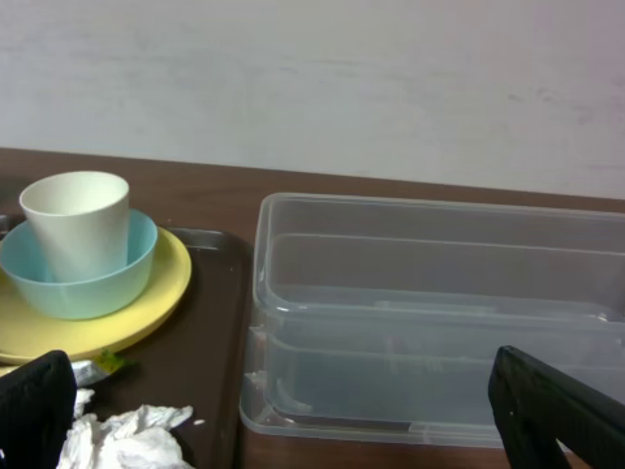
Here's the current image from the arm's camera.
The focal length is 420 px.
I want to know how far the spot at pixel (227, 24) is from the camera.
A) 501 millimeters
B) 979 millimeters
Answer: A
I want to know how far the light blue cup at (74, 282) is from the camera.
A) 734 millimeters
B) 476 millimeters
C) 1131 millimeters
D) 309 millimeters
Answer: D
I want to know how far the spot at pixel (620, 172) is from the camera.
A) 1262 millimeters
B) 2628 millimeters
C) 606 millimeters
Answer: C
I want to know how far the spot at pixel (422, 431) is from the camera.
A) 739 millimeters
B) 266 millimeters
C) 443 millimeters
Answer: B
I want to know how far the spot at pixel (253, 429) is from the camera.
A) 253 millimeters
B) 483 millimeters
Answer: A
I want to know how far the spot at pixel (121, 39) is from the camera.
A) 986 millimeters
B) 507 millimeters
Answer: B
